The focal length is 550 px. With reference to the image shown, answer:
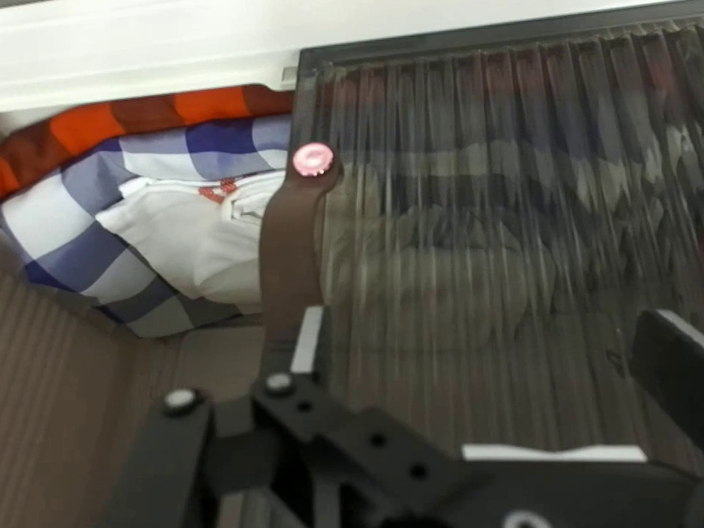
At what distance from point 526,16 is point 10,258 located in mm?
334

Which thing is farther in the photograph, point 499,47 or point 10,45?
point 10,45

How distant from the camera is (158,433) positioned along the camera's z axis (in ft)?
0.329

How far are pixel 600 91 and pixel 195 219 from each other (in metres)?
0.248

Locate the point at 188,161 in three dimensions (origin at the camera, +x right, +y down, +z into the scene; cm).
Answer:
(-9.4, -5.9, 32.2)

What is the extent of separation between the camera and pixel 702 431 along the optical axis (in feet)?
0.416

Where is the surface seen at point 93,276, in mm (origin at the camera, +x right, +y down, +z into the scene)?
(-170, 8, 373)

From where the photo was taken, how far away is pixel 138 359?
0.492 meters

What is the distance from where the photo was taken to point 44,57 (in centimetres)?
27.7

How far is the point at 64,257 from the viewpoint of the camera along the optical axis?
0.352m

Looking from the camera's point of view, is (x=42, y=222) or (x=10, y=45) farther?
(x=42, y=222)

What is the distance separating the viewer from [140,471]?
0.300 ft

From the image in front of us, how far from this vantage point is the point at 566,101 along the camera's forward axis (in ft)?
0.775

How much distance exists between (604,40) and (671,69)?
1.21 inches

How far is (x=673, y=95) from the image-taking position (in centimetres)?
22.7

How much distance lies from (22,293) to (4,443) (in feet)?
0.316

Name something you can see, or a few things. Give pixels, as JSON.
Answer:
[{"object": "brown strap handle", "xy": [292, 257]}]

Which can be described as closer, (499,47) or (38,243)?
(499,47)
